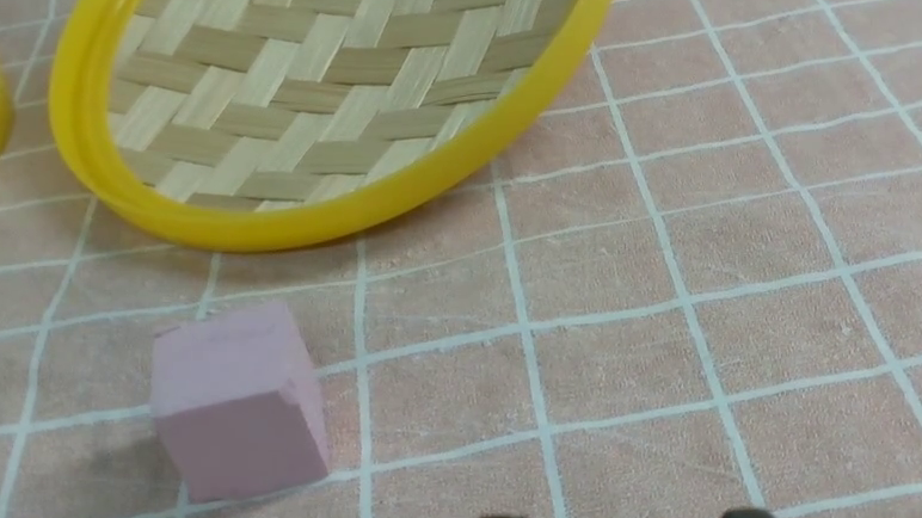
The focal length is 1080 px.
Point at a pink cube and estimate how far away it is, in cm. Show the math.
Location: (233, 370)
Edges: (215, 318), (260, 494)
Apparent size = √((260 − 215)² + (494 − 318)²) = 182 px
Actual size ≈ 4.7 cm
Depth = focal length × actual size ÷ apparent size = 1080 × 4.7 ÷ 182 = 27.9 cm
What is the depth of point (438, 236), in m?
0.36
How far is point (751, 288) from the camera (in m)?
0.32
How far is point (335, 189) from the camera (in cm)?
36.8
